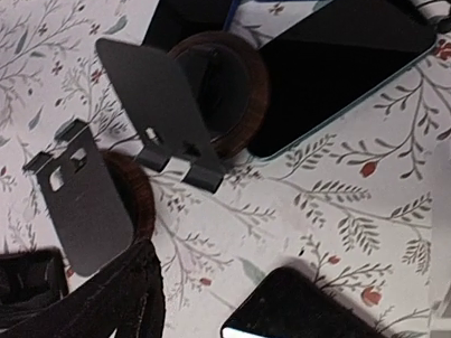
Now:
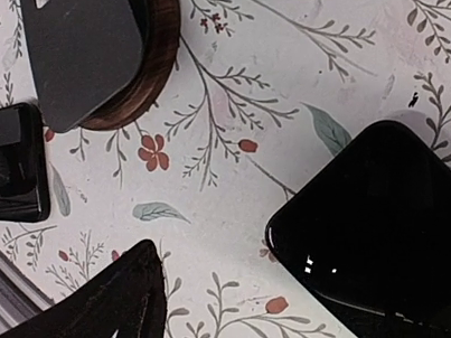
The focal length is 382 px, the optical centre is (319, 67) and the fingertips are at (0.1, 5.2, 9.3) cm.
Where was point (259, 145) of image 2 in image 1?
[212, 281]
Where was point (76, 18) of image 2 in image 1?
[84, 203]
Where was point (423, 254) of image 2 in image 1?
out of view
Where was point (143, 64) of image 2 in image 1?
[134, 232]
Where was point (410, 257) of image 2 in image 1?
out of view
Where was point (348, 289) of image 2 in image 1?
out of view
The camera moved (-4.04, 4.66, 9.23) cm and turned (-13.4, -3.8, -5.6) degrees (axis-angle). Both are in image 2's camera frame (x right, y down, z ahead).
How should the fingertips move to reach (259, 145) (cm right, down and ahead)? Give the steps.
Same point in image 1: (212, 281)
Lens distortion: too large to triangulate
Estimated depth ≈ 15.2 cm
Right of the camera = (x - centre x) * depth / focal length = (259 - 319) * 15.2 / 382 = -2.4 cm
Down from the camera = (y - centre y) * depth / focal length = (145 - 67) * 15.2 / 382 = 3.1 cm
Offset = (right, down, depth) - fingertips = (-2.4, 3.1, 15.2) - (0.1, 5.2, 9.3) = (-2.5, -2.1, 5.9) cm
Would closing now pinch that exact spot? no
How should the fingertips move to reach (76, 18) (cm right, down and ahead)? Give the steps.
Same point in image 1: (84, 203)
Lens distortion: too large to triangulate
Estimated depth ≈ 15.1 cm
Right of the camera ≈ -11.2 cm
Down from the camera ≈ -2.3 cm
Offset = (right, down, depth) - fingertips = (-11.2, -2.3, 15.1) - (0.1, 5.2, 9.3) = (-11.3, -7.5, 5.8) cm
Would closing now pinch that exact spot? no
